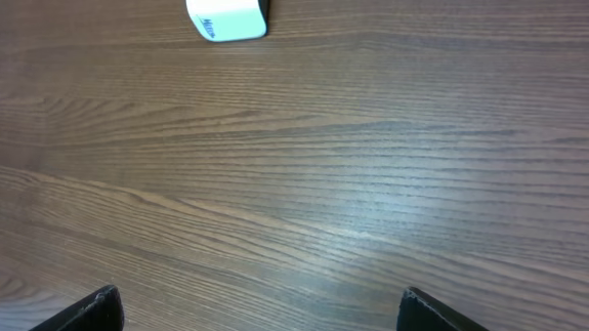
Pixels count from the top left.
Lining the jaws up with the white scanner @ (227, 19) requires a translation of 39 mm left and 84 mm up.
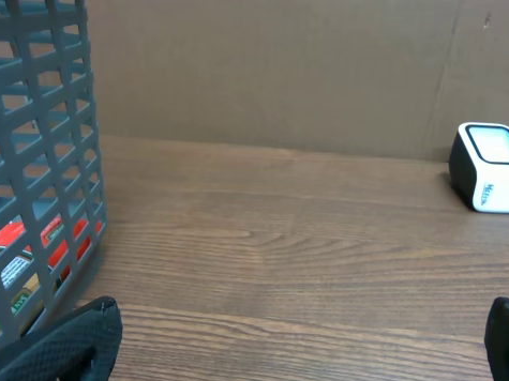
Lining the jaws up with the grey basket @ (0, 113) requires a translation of 148 mm left and 32 mm up.
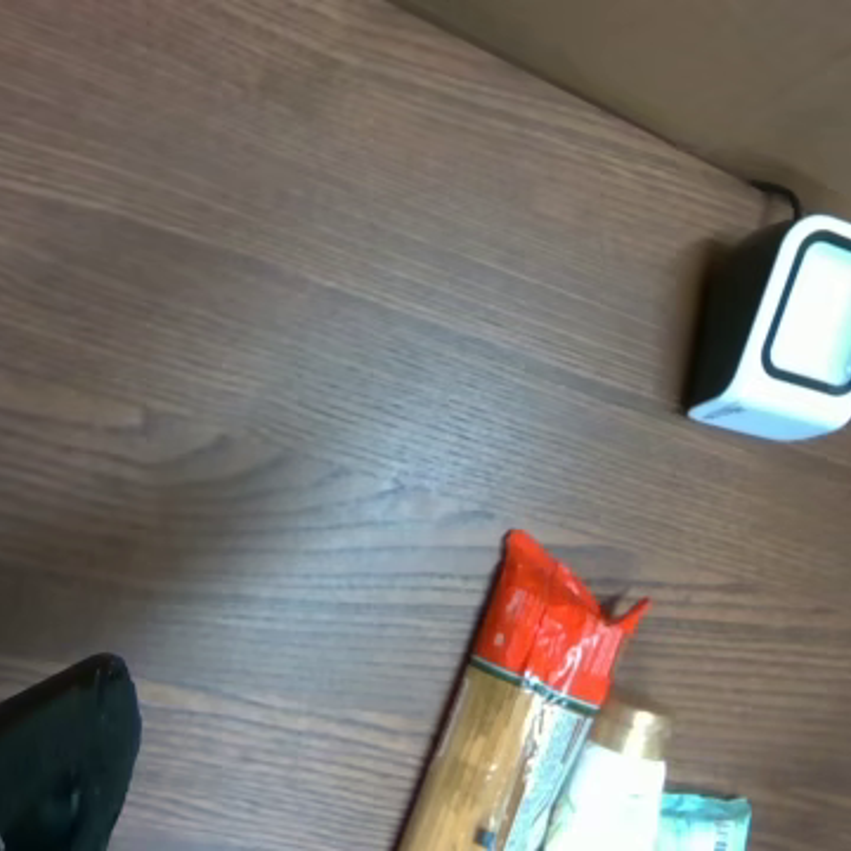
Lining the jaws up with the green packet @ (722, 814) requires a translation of 118 mm right and 341 mm down.
